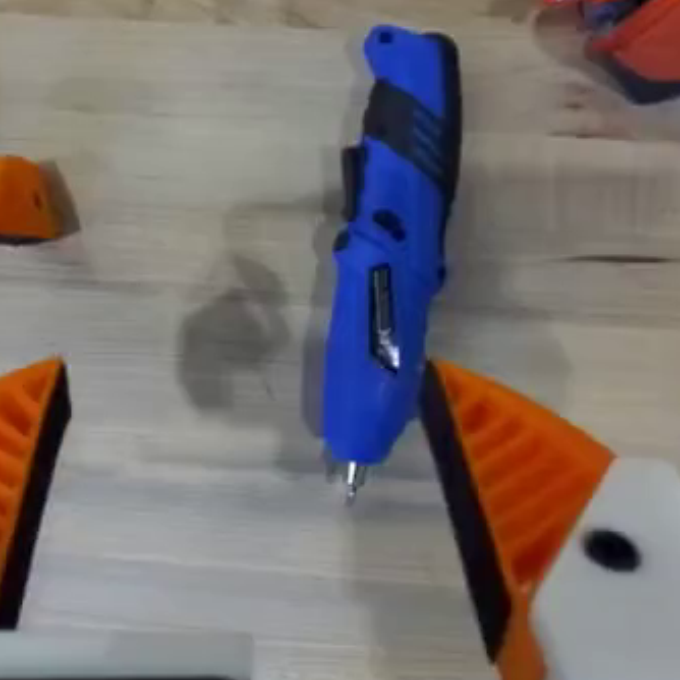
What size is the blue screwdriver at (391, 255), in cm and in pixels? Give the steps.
Real size ≈ 19.7 cm
Edge pixels: (373, 463), (412, 33)
Apparent size = √((412 − 373)² + (463 − 33)²) = 432 px
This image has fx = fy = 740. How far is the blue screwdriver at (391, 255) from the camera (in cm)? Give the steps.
Distance = focal length × real size / apparent size = 740 × 19.7 / 432 = 33.7 cm
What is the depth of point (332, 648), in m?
0.408
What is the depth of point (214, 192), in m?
0.380
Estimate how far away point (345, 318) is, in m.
0.347
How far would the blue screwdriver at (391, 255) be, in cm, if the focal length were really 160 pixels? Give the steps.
Distance = focal length × real size / apparent size = 160 × 19.7 / 432 = 7.3 cm
